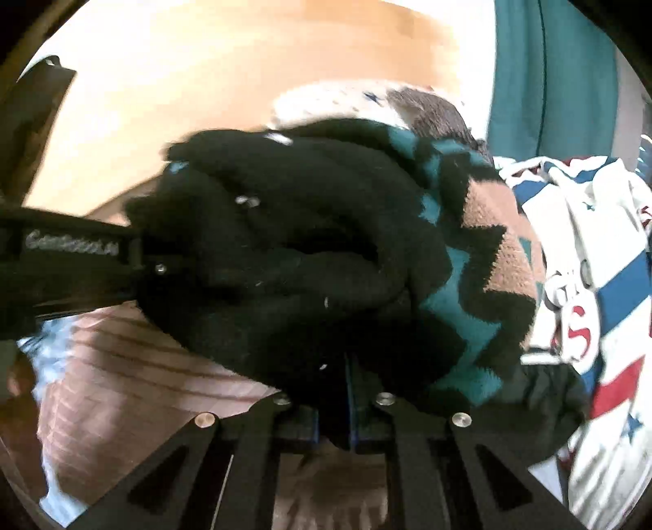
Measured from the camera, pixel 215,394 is 142 mm away.
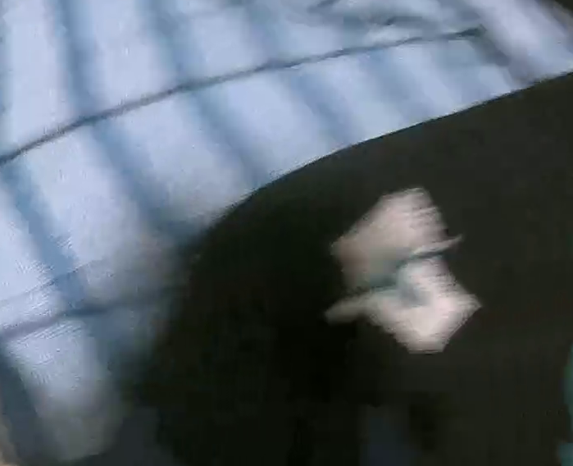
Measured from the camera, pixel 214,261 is 206 mm away.
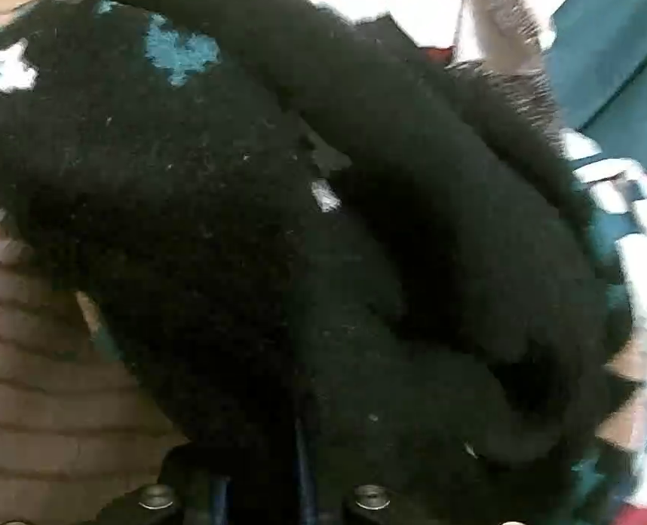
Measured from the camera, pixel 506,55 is 336 mm away.
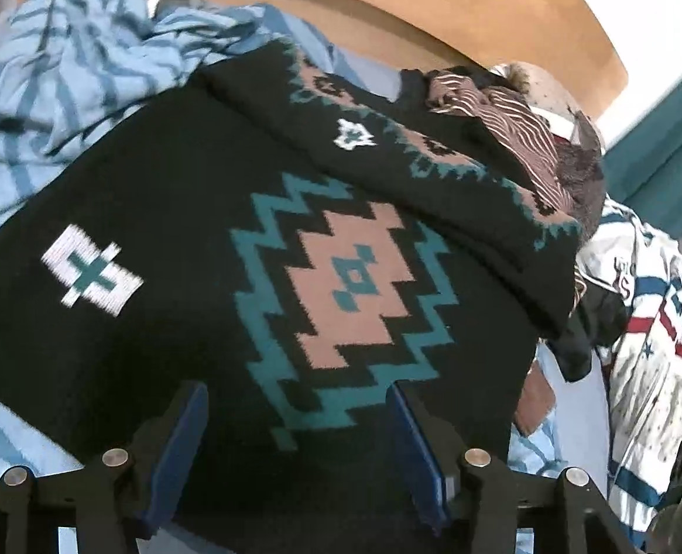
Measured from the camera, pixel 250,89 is 335 mm away.
